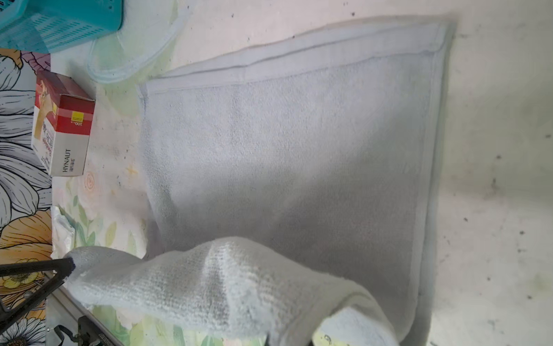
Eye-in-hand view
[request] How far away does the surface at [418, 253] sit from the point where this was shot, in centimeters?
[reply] ~15.3 centimeters.
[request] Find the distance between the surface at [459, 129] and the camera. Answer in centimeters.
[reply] ~14.6 centimeters.
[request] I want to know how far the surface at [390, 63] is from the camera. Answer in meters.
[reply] ~0.169 meters.
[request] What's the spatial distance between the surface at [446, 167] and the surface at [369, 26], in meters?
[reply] ~0.109 meters.
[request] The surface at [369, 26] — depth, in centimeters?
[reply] ~17.7 centimeters.
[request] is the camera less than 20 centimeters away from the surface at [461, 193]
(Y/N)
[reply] Y.
